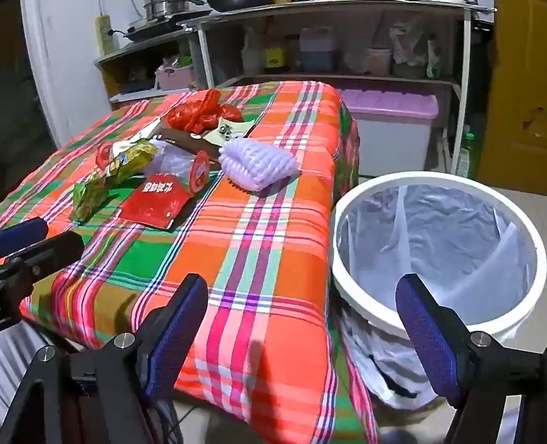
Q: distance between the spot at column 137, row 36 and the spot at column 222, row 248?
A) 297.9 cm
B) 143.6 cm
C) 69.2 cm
B
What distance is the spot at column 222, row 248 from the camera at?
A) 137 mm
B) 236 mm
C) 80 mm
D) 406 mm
B
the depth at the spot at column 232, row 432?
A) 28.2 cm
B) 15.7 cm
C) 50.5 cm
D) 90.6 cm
C
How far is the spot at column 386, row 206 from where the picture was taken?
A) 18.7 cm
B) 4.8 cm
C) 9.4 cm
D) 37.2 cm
D
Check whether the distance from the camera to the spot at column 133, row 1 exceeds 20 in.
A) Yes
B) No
A
